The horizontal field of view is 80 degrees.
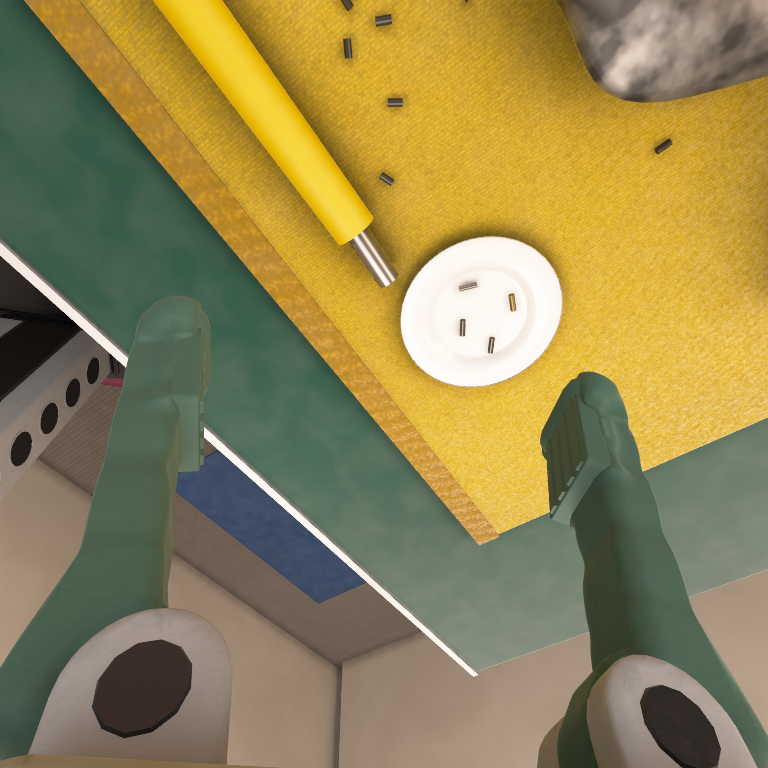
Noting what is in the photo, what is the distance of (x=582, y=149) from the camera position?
362mm

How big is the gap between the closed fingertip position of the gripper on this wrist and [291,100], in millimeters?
279

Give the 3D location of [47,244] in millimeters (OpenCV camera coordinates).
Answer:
(-293, -121, 398)

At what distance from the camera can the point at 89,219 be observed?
38.8 centimetres

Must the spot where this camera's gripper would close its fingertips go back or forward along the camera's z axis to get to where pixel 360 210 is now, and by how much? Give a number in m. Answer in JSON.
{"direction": "forward", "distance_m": 0.218}

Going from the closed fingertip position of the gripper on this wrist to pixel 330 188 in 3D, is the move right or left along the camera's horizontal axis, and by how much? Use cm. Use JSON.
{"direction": "left", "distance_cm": 4.1}

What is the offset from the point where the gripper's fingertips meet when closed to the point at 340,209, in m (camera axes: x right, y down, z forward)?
(-0.034, -0.130, 0.210)

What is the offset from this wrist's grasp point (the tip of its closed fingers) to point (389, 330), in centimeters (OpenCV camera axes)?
(0.4, -4.9, 30.4)

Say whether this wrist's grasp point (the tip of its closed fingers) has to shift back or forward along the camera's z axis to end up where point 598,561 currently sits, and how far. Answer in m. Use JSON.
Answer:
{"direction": "back", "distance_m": 0.044}

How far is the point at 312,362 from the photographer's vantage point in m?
0.469

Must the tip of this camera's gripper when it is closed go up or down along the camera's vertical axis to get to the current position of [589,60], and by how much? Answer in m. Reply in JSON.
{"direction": "up", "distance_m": 0.204}

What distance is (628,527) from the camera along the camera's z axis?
9.1 cm

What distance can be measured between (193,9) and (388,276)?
0.694ft

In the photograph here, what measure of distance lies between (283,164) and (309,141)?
0.025 m

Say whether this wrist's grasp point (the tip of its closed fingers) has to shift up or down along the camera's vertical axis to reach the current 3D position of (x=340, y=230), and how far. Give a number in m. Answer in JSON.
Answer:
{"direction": "up", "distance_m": 0.117}

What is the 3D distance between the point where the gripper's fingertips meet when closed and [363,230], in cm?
26.0

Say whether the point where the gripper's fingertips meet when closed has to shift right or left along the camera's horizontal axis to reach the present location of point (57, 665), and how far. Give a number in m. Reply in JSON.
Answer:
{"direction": "left", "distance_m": 0.038}

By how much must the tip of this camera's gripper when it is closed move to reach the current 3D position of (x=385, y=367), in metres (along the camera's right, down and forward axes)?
(0.000, -0.015, 0.326)

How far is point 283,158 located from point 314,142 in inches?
0.99

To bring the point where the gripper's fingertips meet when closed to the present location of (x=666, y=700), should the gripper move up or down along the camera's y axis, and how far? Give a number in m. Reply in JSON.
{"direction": "down", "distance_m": 0.043}
